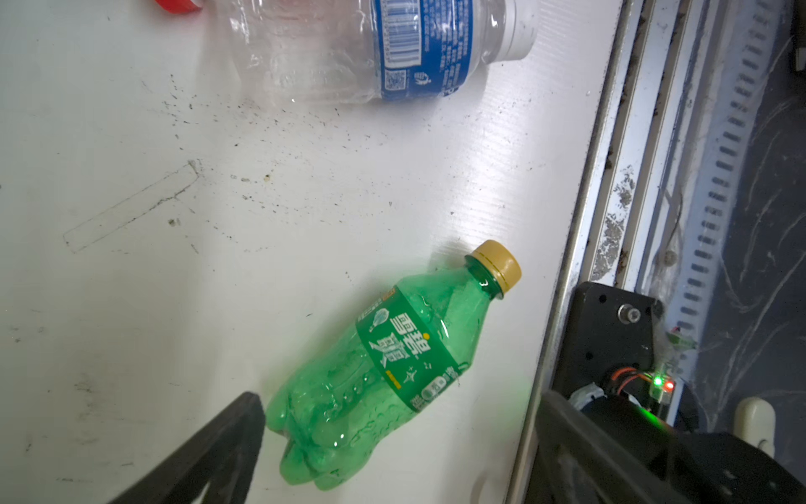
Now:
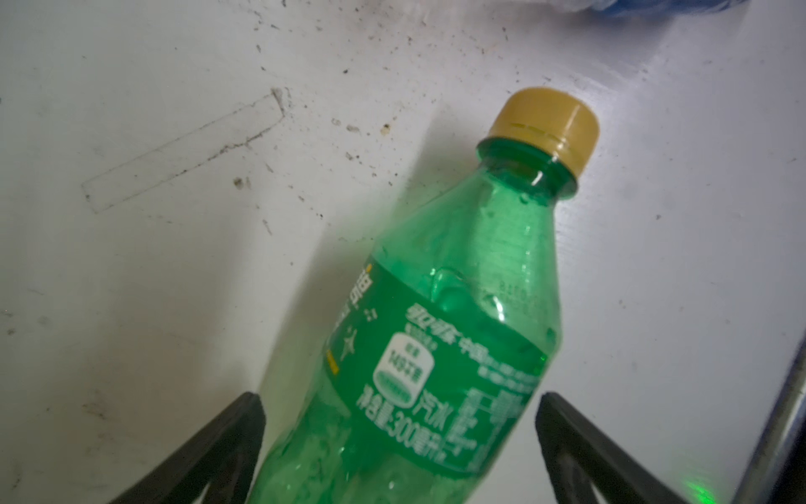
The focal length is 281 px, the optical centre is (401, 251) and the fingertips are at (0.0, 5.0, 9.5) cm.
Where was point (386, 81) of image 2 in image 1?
[264, 148]
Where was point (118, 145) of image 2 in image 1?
[85, 207]
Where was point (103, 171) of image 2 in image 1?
[77, 225]
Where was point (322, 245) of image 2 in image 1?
[233, 256]
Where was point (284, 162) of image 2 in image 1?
[202, 206]
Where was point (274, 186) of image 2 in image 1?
[196, 221]
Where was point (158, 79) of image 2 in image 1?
[109, 162]
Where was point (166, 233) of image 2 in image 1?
[126, 260]
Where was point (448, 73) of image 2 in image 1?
[304, 139]
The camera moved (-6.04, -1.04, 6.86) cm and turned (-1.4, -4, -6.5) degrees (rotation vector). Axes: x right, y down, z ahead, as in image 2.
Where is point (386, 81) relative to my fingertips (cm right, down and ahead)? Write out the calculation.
Match in image 1: (264, 148)
Lens distortion: small
With the camera's turn undone = (264, 148) rotated by (1.4, 4, 6.5) degrees = (299, 130)
Shift in x = 299 - 386 = -87 px
Pixels from centre = 299 - 401 = -102 px
Depth = (focal length * move right - pixels from centre * move ahead) / shift = (281 * (-6.04) - (-102) * 6.86) / (-87) = (-1697.24 - (-699.72)) / (-87) = -997.52 / (-87) = 11.5 cm
Right of the camera ~ -0.6 cm
Down from the camera ~ -6.5 cm
From the fingertips = (right, down, depth) - fingertips = (-0.6, -6.5, 11.5) - (0.0, 5.0, 9.5) = (-0.6, -11.5, 2.0) cm
Is that point where the fingertips would close? no
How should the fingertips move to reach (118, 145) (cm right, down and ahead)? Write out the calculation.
Match in image 1: (85, 207)
Lens distortion: small, but non-square pixels can throw off triangulation
Estimated depth ~ 10.9 cm
Right of the camera ~ -11.0 cm
Down from the camera ~ -3.8 cm
From the fingertips = (right, down, depth) - fingertips = (-11.0, -3.8, 10.9) - (0.0, 5.0, 9.5) = (-11.0, -8.8, 1.4) cm
Is that point where the fingertips would close? no
